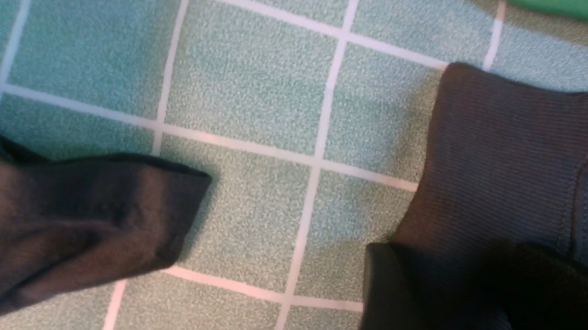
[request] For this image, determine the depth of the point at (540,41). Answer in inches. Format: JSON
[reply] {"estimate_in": 5.2}
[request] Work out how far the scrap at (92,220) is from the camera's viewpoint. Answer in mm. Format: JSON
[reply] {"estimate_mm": 100}
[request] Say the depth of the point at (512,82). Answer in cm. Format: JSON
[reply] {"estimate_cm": 12.6}
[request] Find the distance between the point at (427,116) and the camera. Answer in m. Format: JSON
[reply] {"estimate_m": 0.127}
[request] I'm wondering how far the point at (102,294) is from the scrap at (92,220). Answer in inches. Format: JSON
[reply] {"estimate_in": 1.0}
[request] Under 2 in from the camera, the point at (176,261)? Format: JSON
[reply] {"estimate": false}
